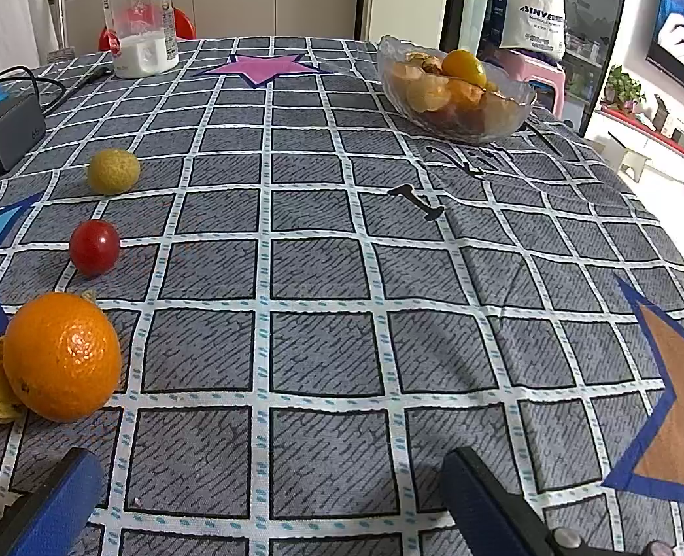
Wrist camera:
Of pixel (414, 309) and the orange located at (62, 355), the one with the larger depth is pixel (414, 309).
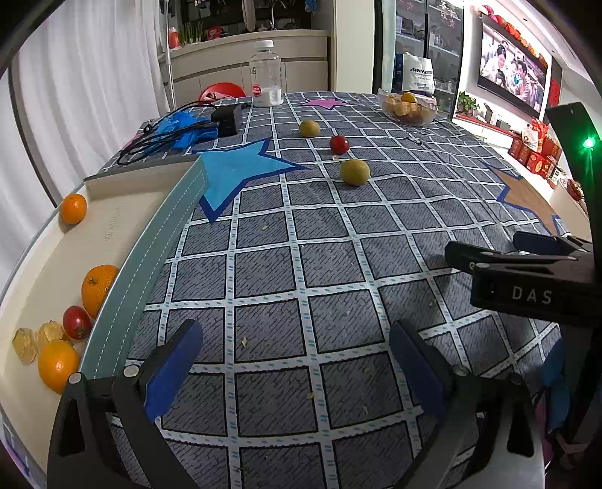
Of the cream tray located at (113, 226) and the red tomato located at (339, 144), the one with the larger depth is the red tomato.
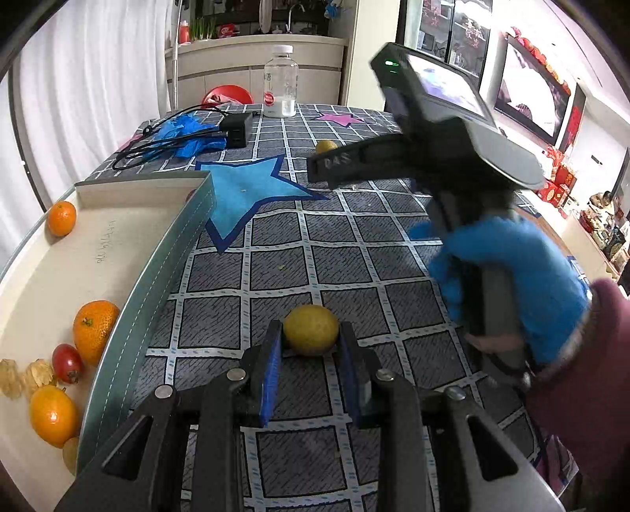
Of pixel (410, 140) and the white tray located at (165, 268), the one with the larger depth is the white tray located at (165, 268).
